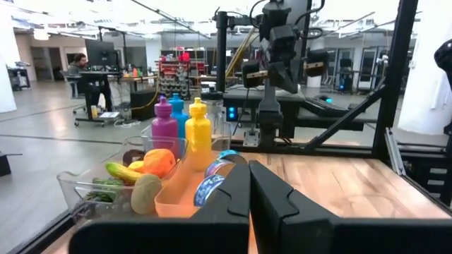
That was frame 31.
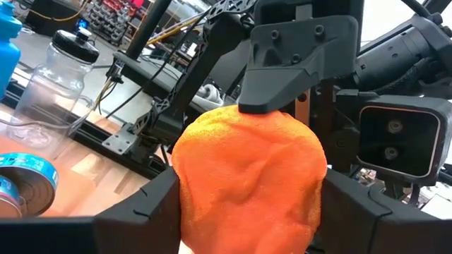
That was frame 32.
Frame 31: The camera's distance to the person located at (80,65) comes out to 14 ft.
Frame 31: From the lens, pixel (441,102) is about 11 ft away.
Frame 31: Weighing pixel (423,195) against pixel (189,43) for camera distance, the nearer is pixel (423,195).
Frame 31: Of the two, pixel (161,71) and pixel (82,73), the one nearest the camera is pixel (82,73).
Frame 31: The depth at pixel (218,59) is 4 ft.
